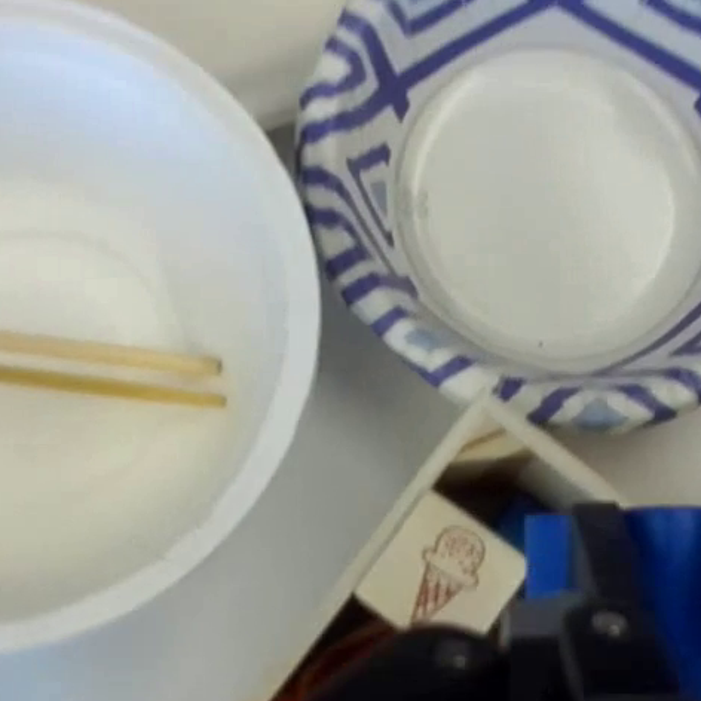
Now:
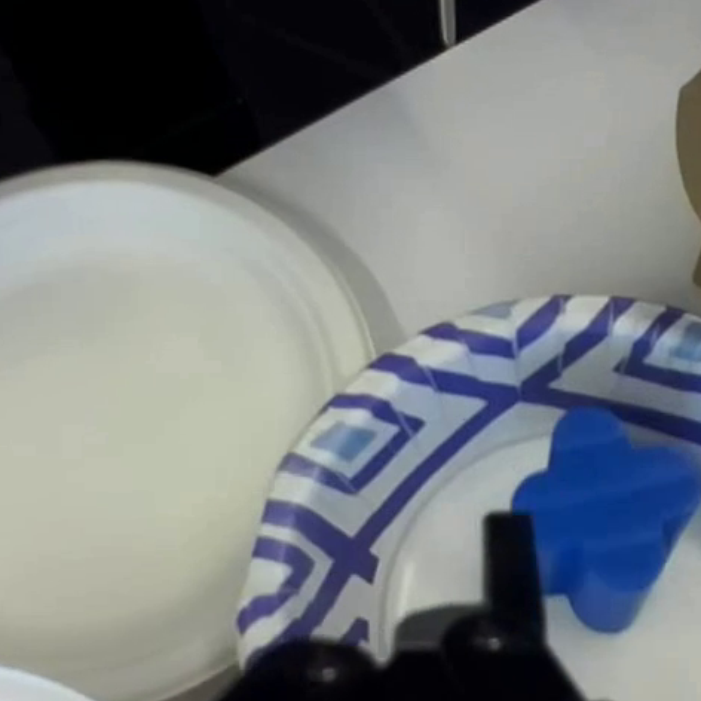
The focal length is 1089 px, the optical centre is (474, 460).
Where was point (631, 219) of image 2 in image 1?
out of view
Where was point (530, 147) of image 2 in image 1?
out of view
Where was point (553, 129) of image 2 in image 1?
out of view
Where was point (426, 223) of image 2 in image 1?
out of view
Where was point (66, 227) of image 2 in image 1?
out of view
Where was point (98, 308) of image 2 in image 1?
out of view
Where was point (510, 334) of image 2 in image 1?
out of view
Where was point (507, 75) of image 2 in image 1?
out of view
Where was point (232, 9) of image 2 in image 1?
out of view
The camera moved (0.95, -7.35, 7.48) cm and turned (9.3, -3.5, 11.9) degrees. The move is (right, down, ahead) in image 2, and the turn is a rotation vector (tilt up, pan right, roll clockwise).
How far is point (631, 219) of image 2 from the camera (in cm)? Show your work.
Match in image 1: out of view, so can't triangulate
Depth by eye ≈ 31.9 cm
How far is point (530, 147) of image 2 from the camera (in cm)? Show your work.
Match in image 1: out of view, so can't triangulate
Depth by eye ≈ 32.8 cm
